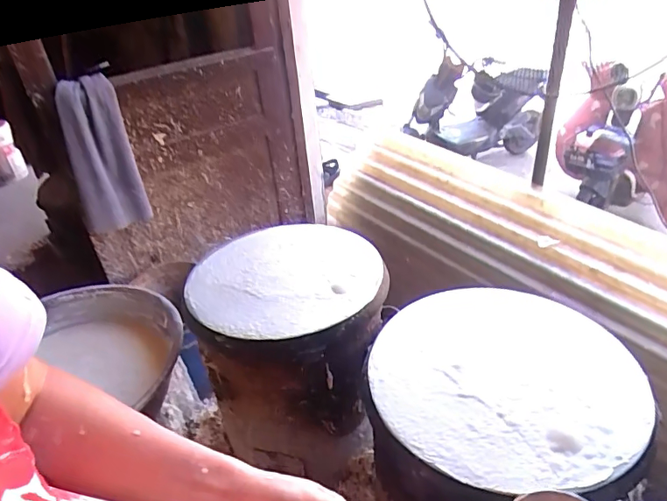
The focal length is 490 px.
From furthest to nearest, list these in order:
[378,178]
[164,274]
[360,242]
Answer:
[378,178]
[164,274]
[360,242]

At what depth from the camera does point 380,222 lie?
6.871 feet

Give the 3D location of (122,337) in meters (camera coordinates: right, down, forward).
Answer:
(-0.545, 0.225, 1.262)

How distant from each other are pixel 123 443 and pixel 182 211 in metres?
1.496

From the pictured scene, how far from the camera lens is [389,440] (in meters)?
0.643

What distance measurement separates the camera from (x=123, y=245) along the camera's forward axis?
1.700m

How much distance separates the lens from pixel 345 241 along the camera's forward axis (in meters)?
1.038

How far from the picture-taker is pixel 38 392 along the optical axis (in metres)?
0.390

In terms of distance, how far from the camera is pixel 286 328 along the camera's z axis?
0.817 metres

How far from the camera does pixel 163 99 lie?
1615mm

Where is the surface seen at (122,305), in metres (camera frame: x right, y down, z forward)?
(-0.556, 0.144, 1.287)

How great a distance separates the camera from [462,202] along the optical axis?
187.0 cm

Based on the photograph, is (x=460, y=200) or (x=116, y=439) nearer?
(x=116, y=439)

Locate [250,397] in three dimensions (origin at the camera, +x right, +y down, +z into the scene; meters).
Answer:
(-0.153, 0.272, 0.908)

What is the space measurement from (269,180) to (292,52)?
2.176ft

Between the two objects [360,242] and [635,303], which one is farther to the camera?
[635,303]

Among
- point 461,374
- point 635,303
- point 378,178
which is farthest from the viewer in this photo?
point 378,178

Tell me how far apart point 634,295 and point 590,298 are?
0.124 metres

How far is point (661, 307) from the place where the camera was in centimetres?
125.1

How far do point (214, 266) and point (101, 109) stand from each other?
769 mm

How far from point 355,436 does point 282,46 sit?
174.7cm

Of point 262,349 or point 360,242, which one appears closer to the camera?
point 262,349

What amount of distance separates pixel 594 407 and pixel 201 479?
502mm
